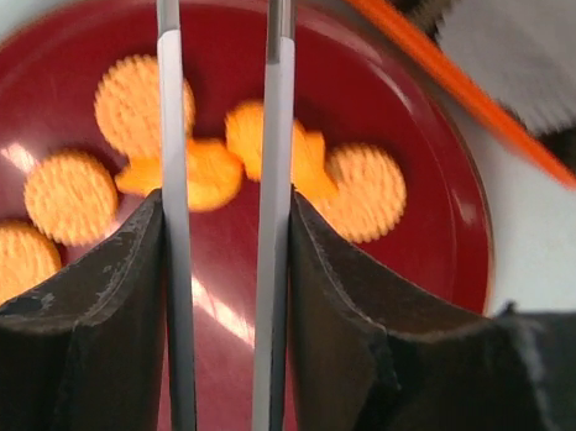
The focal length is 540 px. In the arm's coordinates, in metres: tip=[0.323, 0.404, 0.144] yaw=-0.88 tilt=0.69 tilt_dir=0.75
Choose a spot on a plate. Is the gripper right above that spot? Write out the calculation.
Plate: pixel (448, 213)
Spot straight below the gripper: (239, 129)
Error right in the image ≈ 0.108 m
Error up in the image ≈ -0.047 m
Image right, in the arm's axes = (cos(yaw), sin(yaw)) = (cos(-0.88), sin(-0.88)) = (0.637, -0.771)
Image up, in the arm's axes = (-sin(yaw), cos(yaw)) = (0.771, 0.637)
Move = error right × image right + error up × image up = 0.108 × (0.637, -0.771) + (-0.047) × (0.771, 0.637) = (0.033, -0.113) m
Target = tip + move = (0.323, 0.404) + (0.033, -0.113) = (0.356, 0.291) m
Distance to move = √(0.033² + (-0.113)²) = 0.118 m
Lined up (within 0.02 m)? 0.118 ≥ 0.02, so no
